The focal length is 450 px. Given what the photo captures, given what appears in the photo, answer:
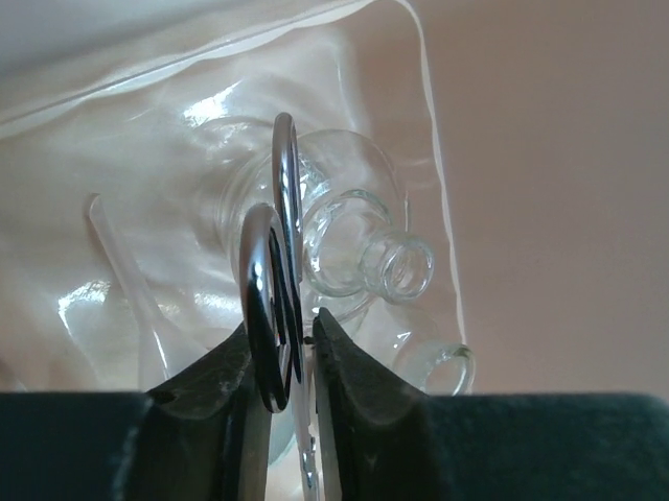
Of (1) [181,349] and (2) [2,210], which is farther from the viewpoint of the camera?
(1) [181,349]

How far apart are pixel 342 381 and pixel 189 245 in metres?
0.120

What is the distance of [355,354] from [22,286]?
0.419 ft

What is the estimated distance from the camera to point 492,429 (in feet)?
0.107

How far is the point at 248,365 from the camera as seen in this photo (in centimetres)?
9.0

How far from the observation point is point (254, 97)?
7.15 inches

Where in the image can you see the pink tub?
(575, 157)

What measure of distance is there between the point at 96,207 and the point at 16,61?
53 mm

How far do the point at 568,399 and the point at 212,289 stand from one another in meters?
0.174

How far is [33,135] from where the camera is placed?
143 millimetres

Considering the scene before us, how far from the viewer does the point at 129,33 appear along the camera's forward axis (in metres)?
0.149

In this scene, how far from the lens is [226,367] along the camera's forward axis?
0.088 m

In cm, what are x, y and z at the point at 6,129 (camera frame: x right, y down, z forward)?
(-10.7, -4.0, 13.8)

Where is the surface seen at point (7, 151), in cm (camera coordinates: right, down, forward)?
(-10.8, -3.3, 14.1)

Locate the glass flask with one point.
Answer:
[355, 235]

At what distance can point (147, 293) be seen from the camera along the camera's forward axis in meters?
0.182

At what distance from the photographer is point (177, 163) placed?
171 millimetres

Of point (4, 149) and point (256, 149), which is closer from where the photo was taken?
point (4, 149)

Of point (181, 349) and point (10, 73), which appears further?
point (181, 349)
